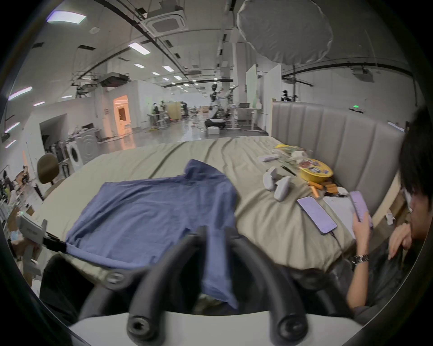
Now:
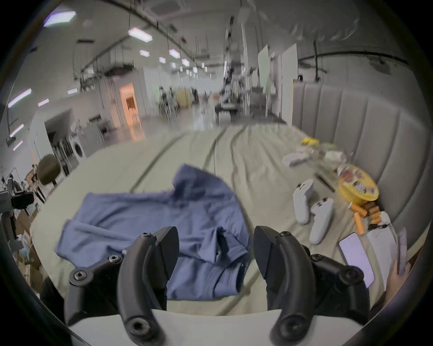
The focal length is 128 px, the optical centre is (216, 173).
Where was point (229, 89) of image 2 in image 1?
[218, 105]
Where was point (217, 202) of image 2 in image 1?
[215, 180]
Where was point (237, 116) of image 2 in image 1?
[226, 129]
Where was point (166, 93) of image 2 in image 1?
[158, 105]
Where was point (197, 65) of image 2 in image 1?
[189, 80]
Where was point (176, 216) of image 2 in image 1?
[188, 188]
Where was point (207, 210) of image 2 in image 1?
[209, 184]
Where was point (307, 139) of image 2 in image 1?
[280, 145]
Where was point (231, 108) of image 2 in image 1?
[220, 122]
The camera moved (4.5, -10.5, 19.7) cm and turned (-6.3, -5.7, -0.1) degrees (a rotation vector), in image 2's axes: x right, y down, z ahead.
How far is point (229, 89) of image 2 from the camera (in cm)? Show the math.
Match in image 1: (218, 105)
Lens distortion: too large to triangulate
Estimated depth ≈ 326.2 cm
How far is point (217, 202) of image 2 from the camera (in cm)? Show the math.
Match in image 1: (215, 180)
Lens distortion: small
With the camera's turn undone = (215, 180) rotated by (6.3, 5.7, 0.1) degrees = (228, 166)
Shift in y = 166 - 202 = -36 px
Pixels from centre = 166 - 173 = -7 px
Depth = (focal length × move down - pixels from centre × move ahead) / shift = (128 × (-10.5) - (-7) × 19.7) / (-36) = (-1344 - (-137.9)) / (-36) = -1206.1 / (-36) = 33.5 cm
